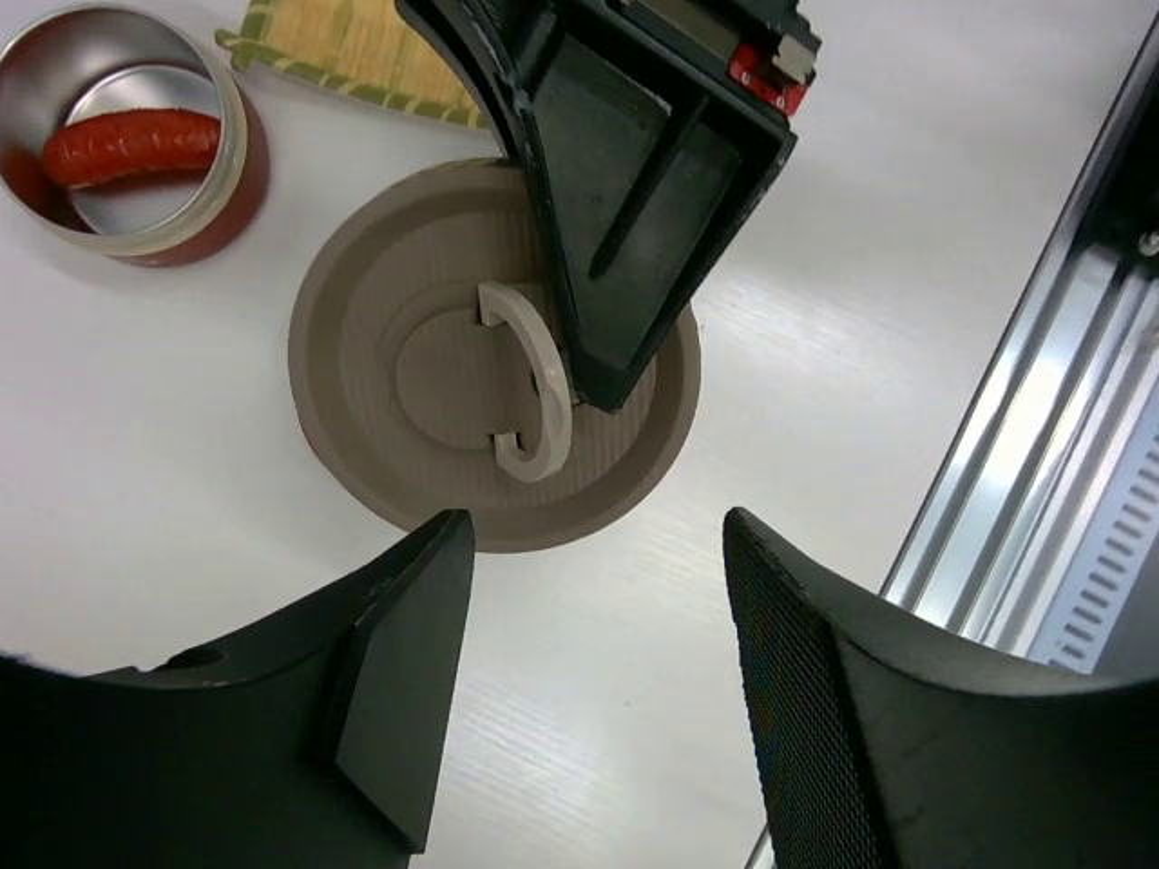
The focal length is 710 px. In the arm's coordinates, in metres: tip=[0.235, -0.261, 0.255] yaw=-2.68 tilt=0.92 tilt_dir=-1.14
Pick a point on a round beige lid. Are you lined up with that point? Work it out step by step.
Round beige lid: pixel (408, 388)
Going straight down, the gripper lands at: (587, 511)
Offset right in the picture ≈ -0.049 m
Offset up in the picture ≈ 0.034 m
Picture right, in the arm's axes = (cos(yaw), sin(yaw)) = (cos(-2.68), sin(-2.68)) = (-0.895, -0.445)
Picture up, in the arm's axes = (-sin(yaw), cos(yaw)) = (0.445, -0.895)
Move = offset right × picture right + offset up × picture up = -0.049 × (-0.895, -0.445) + 0.034 × (0.445, -0.895) = (0.059, -0.009) m
Target = tip + move = (0.235, -0.261) + (0.059, -0.009) = (0.294, -0.270) m
Length of the move = √(0.059² + (-0.009)²) = 0.060 m
Lined up (within 0.02 m)? 0.060 ≥ 0.02, so no
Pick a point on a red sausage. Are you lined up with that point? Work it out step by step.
Red sausage: pixel (102, 149)
Going straight down, the gripper lands at: (587, 511)
Offset right in the picture ≈ -0.237 m
Offset up in the picture ≈ 0.170 m
Picture right, in the arm's axes = (cos(yaw), sin(yaw)) = (cos(-2.68), sin(-2.68)) = (-0.895, -0.445)
Picture up, in the arm's axes = (-sin(yaw), cos(yaw)) = (0.445, -0.895)
Move = offset right × picture right + offset up × picture up = -0.237 × (-0.895, -0.445) + 0.170 × (0.445, -0.895) = (0.288, -0.047) m
Target = tip + move = (0.235, -0.261) + (0.288, -0.047) = (0.523, -0.308) m
Length of the move = √(0.288² + (-0.047)²) = 0.292 m
Lined up (within 0.02 m)? 0.292 ≥ 0.02, so no
